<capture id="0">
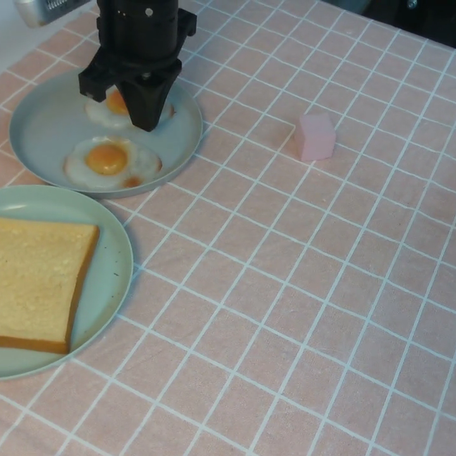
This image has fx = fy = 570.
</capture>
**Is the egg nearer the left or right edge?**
Left

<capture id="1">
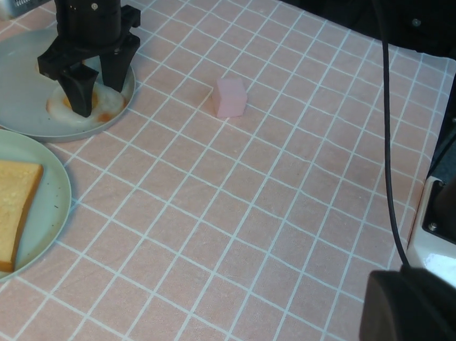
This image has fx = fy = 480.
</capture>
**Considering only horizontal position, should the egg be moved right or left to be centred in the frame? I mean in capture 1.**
Right

